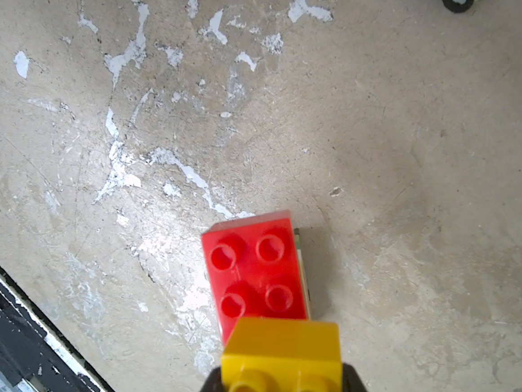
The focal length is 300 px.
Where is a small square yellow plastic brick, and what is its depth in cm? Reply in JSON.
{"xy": [281, 370], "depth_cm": 7.9}
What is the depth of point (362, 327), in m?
0.25
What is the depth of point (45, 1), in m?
0.22
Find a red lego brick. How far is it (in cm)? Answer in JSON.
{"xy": [249, 248], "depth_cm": 10.5}
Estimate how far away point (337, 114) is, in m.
0.23
